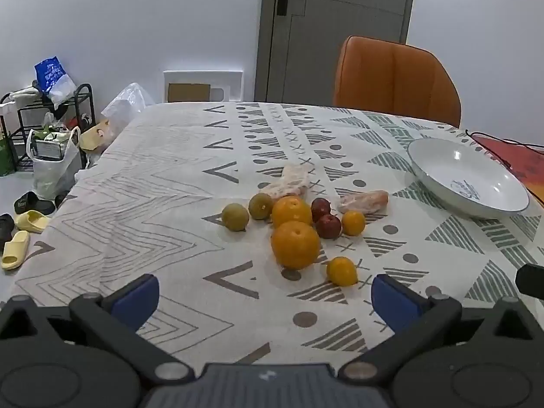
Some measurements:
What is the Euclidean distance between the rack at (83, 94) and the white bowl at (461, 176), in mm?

1882 mm

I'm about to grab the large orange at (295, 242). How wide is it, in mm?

39 mm

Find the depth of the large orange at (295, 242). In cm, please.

25.9 cm

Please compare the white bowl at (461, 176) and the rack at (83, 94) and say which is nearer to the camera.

the white bowl

